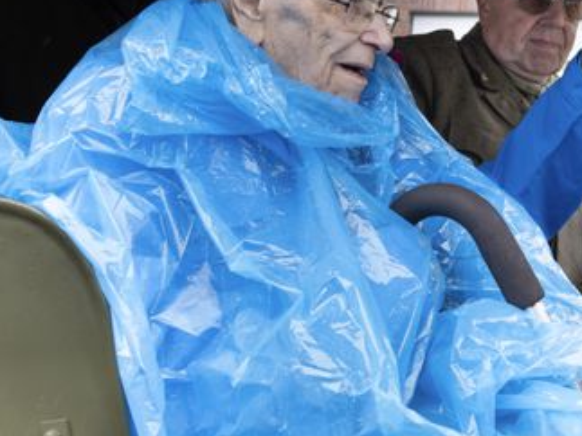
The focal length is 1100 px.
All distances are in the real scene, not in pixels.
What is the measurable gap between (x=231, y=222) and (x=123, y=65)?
331mm

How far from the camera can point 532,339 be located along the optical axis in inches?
68.4

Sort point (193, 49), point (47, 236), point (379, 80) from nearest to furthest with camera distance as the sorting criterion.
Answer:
point (47, 236) → point (193, 49) → point (379, 80)

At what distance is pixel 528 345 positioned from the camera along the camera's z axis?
5.65ft

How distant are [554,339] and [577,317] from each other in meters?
0.24

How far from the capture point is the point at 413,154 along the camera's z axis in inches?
86.9

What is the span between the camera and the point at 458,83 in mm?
3003

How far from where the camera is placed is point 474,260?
2023 mm

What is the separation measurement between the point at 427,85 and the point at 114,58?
1.31m

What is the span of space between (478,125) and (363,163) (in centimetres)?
100

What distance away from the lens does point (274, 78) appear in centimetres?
175

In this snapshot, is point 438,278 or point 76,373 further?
point 438,278

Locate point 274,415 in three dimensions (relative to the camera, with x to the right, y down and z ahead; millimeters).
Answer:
(-22, 280, 1559)

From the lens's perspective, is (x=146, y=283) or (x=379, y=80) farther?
(x=379, y=80)

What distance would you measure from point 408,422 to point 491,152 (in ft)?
4.92

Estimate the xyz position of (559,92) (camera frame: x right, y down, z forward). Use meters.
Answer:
(0.60, -0.28, 2.42)

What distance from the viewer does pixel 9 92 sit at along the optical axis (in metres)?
4.20

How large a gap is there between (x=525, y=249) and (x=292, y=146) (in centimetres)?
52

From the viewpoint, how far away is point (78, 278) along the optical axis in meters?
1.49

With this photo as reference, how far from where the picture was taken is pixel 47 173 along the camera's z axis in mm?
1728

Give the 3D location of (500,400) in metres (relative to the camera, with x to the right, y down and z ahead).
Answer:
(0.32, 0.28, 1.67)

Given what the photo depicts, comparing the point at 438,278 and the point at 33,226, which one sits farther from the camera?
the point at 438,278

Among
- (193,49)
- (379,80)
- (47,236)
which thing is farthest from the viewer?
(379,80)
